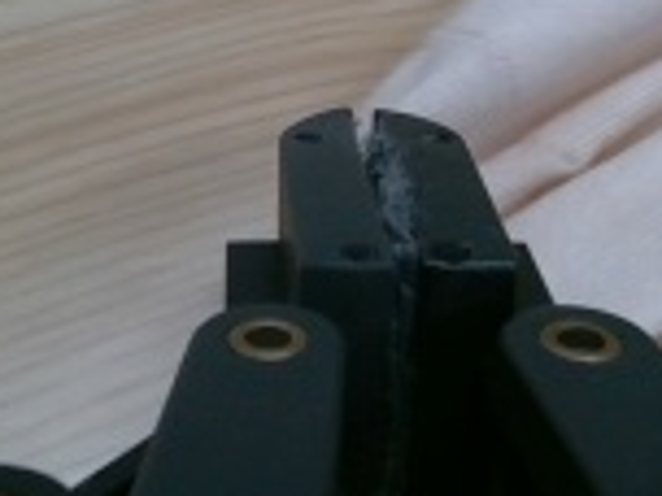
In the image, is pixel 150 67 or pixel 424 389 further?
pixel 150 67

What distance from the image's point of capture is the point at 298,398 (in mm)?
63

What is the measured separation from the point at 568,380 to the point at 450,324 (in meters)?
0.013

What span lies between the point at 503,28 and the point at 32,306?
7.4 centimetres

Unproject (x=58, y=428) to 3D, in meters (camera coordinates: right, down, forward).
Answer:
(-0.030, 0.020, 0.103)

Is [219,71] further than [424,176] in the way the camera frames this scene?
Yes

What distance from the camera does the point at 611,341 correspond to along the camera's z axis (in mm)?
73

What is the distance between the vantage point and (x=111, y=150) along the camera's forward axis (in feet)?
0.387

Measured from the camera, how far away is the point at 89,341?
0.107 m

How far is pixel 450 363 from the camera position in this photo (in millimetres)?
79

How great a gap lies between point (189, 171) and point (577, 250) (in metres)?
0.048

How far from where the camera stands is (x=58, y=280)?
0.360 feet

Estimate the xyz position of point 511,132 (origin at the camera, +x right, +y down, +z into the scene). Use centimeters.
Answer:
(2.2, -1.5, 11.9)

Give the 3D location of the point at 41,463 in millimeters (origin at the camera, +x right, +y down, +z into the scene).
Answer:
(-31, 23, 101)

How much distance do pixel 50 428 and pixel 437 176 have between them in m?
0.050

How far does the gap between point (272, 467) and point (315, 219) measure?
30 mm

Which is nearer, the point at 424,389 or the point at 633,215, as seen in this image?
the point at 424,389

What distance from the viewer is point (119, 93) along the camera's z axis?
0.122 meters

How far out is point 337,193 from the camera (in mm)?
88

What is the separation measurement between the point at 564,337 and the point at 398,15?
0.239 feet

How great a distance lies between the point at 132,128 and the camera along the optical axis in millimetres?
120
